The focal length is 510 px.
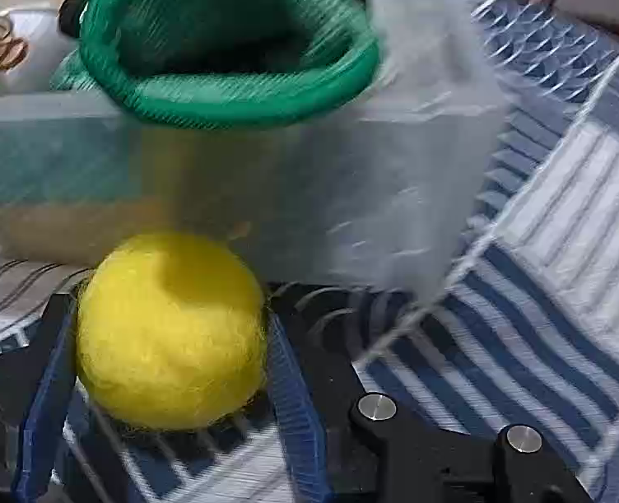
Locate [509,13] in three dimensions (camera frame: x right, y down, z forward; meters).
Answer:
(0.107, -0.110, 0.220)

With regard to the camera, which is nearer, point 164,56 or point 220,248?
point 164,56

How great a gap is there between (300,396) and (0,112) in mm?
79

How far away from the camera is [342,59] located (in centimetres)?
7.8

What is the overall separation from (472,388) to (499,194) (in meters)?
0.063

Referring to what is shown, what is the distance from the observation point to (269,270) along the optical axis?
0.445 feet

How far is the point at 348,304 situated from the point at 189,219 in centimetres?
5.3

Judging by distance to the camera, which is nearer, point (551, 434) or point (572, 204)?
point (551, 434)

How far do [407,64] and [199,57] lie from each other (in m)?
0.103

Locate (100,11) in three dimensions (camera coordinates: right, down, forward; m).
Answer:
(-0.031, -0.037, 0.068)

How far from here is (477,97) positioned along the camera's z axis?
0.082 meters

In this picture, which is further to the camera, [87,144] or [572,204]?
[572,204]

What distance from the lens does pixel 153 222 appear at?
117 millimetres

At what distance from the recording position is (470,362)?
136 millimetres

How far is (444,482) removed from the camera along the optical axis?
7.4cm

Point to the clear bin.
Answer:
(355, 211)

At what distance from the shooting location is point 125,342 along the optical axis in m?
0.097

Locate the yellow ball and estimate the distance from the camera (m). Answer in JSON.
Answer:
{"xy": [171, 332], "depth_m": 0.099}

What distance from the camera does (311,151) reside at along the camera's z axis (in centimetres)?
9.1
